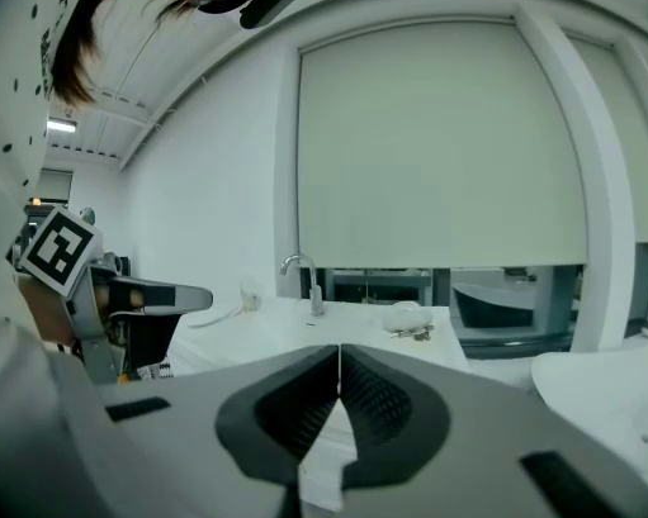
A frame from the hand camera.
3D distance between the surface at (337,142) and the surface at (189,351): 1114 mm
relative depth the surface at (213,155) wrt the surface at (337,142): 215 mm
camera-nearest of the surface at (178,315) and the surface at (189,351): the surface at (178,315)
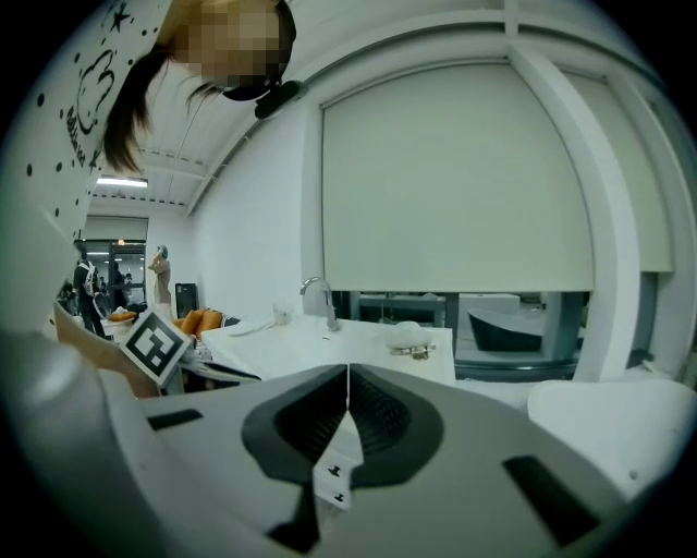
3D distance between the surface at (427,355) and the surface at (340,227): 834 mm
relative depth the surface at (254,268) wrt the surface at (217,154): -295 mm
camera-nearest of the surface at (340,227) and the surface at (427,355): the surface at (427,355)
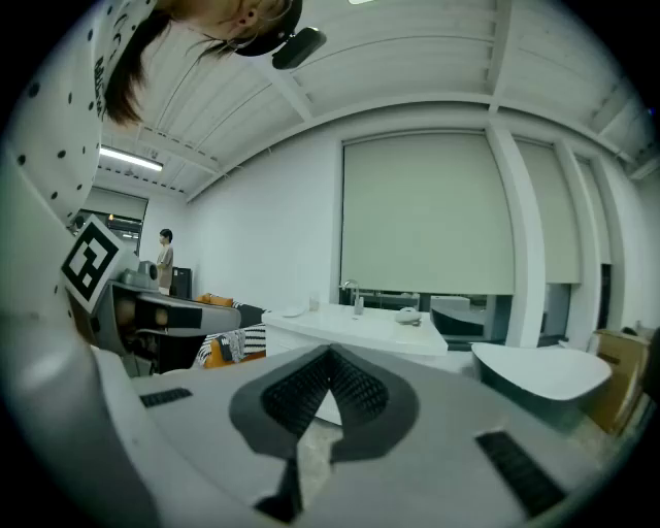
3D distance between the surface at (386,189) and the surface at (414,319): 1125 mm
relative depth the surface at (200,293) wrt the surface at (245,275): 579 mm
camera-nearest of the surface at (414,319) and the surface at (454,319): the surface at (414,319)
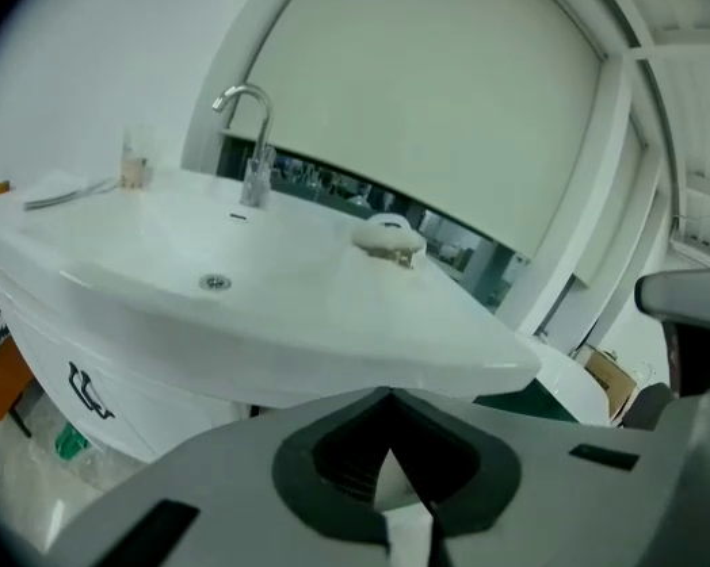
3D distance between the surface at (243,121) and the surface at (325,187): 725 mm
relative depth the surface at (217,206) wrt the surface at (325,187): -824 mm
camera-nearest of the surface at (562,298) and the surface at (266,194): the surface at (266,194)
